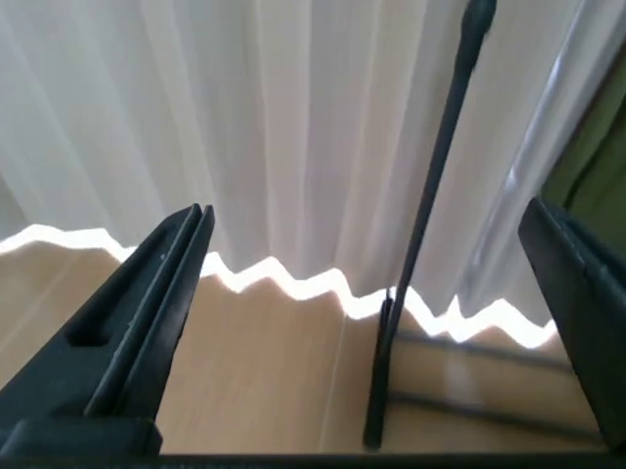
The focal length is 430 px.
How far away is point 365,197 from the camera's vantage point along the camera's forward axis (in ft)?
3.121

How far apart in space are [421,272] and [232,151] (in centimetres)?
54.6

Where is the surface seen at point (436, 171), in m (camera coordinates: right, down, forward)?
(0.182, -0.094, 0.626)

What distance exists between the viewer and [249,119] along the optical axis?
86.8cm

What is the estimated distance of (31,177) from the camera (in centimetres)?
107.7

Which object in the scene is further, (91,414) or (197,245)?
(197,245)

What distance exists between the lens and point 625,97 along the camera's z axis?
60.4cm

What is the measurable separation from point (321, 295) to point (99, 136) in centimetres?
66.4

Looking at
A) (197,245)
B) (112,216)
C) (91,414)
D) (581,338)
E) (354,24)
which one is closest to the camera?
(91,414)

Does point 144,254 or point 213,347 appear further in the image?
point 213,347

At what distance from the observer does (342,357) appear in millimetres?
1067

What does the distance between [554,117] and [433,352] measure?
626mm

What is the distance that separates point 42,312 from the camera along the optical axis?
1254 mm

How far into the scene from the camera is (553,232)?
0.447 feet

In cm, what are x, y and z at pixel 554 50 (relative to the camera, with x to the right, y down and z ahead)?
(35.7, -27.3, 60.9)

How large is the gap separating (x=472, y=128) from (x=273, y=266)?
66.7 centimetres

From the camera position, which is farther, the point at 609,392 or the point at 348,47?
the point at 348,47

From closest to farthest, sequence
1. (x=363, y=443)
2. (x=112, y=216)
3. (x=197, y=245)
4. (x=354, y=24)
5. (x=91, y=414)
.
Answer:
(x=91, y=414), (x=197, y=245), (x=354, y=24), (x=363, y=443), (x=112, y=216)

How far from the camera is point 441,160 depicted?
611 millimetres

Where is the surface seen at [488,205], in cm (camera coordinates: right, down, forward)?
(35.0, -5.9, 83.8)

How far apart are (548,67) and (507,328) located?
70.6 centimetres

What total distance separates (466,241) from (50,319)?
1.139 meters

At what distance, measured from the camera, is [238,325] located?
1.137m
